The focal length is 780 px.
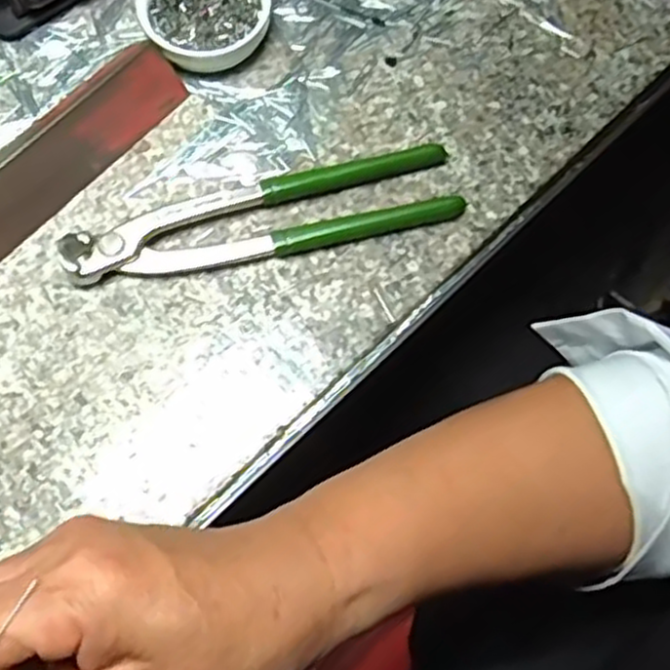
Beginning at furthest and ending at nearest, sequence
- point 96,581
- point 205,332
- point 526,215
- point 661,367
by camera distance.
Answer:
point 526,215
point 205,332
point 661,367
point 96,581

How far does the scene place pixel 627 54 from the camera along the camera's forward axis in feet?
1.451

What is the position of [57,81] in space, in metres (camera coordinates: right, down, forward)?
(-0.157, -0.143, 0.419)

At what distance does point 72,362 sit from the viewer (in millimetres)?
366

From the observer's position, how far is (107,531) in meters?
0.234

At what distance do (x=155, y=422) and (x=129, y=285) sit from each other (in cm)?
7.1

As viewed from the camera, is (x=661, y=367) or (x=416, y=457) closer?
(x=416, y=457)

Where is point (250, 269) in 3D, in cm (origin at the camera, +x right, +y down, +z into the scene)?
(-4.3, -3.4, 38.6)

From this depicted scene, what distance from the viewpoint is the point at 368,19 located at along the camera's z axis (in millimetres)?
443

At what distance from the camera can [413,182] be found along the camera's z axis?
408 mm

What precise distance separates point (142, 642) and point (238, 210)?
9.06 inches

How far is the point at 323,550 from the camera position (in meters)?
0.259

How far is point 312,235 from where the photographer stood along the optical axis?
0.384m

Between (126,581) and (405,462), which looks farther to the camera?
(405,462)

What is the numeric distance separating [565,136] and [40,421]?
0.308 meters

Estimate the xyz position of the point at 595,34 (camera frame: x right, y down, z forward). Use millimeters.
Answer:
(151, -176, 448)

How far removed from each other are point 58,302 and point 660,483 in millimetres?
278

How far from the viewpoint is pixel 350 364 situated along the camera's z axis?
0.375m

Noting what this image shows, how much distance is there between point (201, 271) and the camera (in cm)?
38.4

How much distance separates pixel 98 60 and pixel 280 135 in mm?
116

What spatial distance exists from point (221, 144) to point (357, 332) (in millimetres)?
127

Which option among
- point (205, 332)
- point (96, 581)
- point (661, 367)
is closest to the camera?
point (96, 581)

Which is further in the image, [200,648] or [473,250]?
[473,250]
